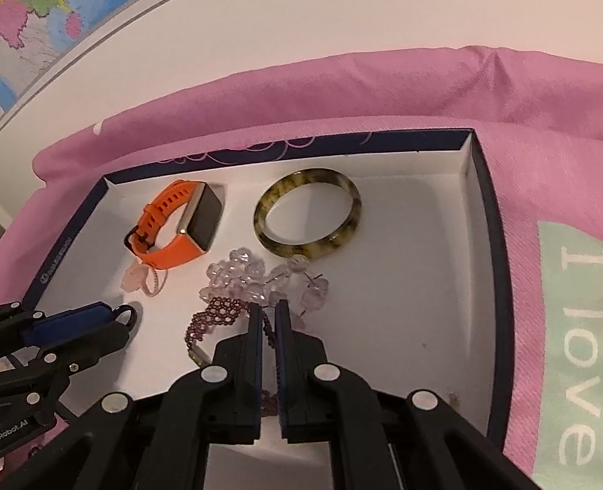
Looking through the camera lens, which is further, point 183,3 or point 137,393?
point 183,3

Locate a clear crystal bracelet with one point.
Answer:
(257,273)

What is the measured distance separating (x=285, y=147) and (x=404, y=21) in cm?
13.4

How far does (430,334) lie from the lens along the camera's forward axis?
121 mm

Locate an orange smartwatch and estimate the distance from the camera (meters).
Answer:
[180,229], 0.169 meters

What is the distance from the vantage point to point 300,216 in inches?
7.02

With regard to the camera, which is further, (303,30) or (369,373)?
(303,30)

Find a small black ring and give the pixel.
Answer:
(131, 314)

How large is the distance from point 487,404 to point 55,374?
181 mm

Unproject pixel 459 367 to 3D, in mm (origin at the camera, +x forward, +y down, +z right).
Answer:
(109, 49, 65)

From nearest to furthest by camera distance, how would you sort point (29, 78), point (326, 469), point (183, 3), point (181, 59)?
point (326, 469), point (183, 3), point (181, 59), point (29, 78)

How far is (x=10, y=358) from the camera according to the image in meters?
0.145

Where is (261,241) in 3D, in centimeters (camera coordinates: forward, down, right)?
(17.0, -0.2, -2.2)

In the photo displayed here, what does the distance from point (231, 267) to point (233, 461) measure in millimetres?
100

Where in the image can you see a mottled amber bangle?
(309,213)

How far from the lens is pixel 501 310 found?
3.75 inches

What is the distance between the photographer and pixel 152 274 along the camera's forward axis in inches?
7.25

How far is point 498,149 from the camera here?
0.153m

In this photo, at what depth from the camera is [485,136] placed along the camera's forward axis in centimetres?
15.9

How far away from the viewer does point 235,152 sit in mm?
195

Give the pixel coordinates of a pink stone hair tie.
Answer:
[146, 280]

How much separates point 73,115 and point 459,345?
0.508m

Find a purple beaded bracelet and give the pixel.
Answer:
(221, 309)
